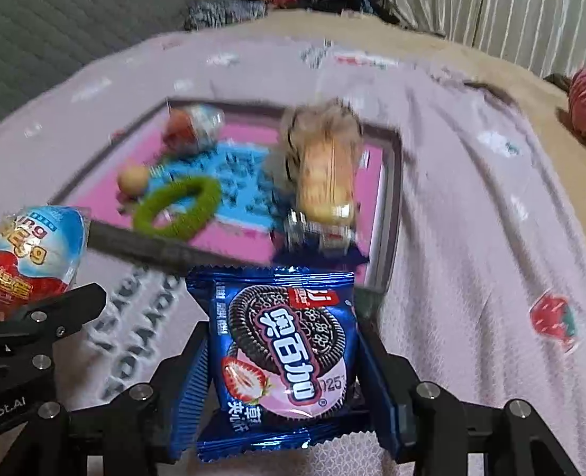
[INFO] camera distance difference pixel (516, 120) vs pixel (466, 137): 3 inches
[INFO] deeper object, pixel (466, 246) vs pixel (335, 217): pixel (466, 246)
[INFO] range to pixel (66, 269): 5 inches
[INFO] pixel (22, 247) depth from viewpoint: 4 inches
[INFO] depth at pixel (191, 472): 5 inches
